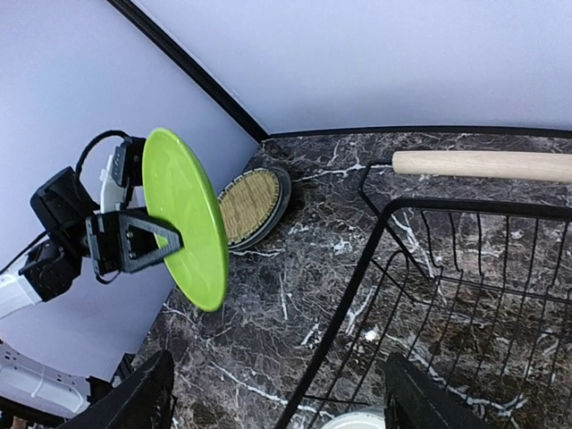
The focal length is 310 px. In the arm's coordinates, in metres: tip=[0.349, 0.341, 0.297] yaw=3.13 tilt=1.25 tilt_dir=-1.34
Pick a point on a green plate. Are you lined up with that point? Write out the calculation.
Green plate: at (180, 194)
Going straight down, the gripper lands at: (432, 401)
Gap right in the picture ≈ -0.103 m
Gap up in the picture ≈ 0.149 m
Picture right, in the arm's axes = (cos(yaw), sin(yaw)) = (cos(3.13), sin(3.13)) = (-1.000, 0.012)
Picture up, in the arm's axes = (-sin(yaw), cos(yaw)) = (-0.012, -1.000)
Move = gap right * picture right + gap up * picture up = -0.103 * (-1.000, 0.012) + 0.149 * (-0.012, -1.000) = (0.101, -0.150) m
Target = tip + move = (0.349, 0.341) + (0.101, -0.150) = (0.450, 0.191) m
Distance to move = sqrt(0.101^2 + (-0.150)^2) = 0.181 m
Lined up (within 0.02 m)? 0.181 >= 0.02, so no
